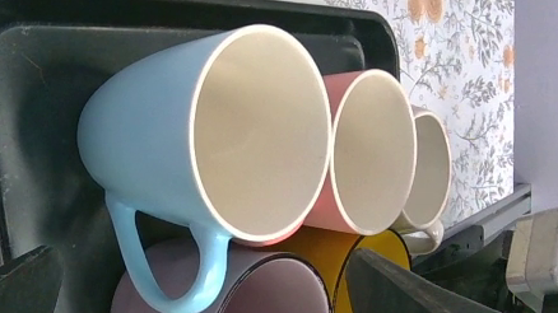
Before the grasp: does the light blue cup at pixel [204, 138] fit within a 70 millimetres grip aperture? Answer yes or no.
No
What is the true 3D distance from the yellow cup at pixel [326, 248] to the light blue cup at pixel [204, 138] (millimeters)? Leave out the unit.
99
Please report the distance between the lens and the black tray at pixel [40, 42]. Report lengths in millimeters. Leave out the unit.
232
